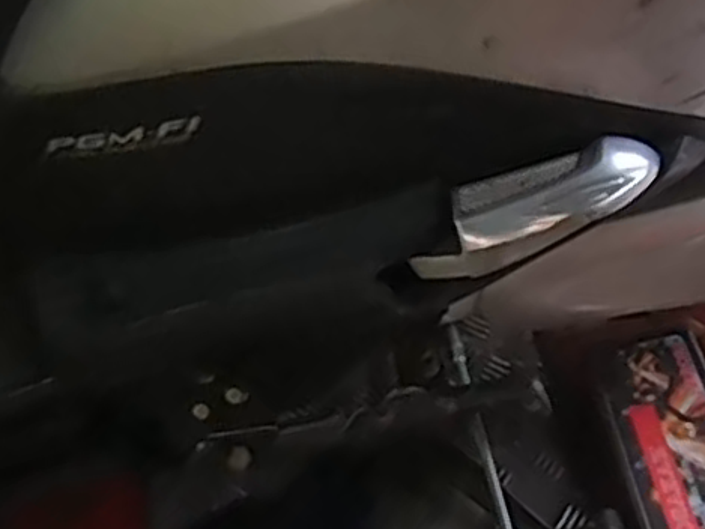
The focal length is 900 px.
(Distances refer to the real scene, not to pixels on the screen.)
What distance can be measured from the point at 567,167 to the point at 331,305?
14.8 centimetres

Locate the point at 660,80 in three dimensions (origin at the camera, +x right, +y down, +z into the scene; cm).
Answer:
(14.9, -9.0, 41.8)

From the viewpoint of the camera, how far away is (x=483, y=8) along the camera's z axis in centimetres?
38.0

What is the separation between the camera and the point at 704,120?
452 millimetres

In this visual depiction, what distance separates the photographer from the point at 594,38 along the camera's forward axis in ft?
1.288

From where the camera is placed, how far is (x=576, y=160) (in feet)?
1.438

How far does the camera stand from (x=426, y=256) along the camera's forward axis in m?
0.463

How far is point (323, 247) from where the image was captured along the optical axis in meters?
0.475

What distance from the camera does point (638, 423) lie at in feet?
2.571

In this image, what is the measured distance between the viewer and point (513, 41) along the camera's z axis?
0.393 m

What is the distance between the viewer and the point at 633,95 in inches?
16.69

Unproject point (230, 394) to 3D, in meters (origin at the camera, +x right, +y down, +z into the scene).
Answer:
(-0.074, 0.083, 0.589)

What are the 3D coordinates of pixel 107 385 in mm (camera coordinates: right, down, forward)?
(-148, 76, 590)
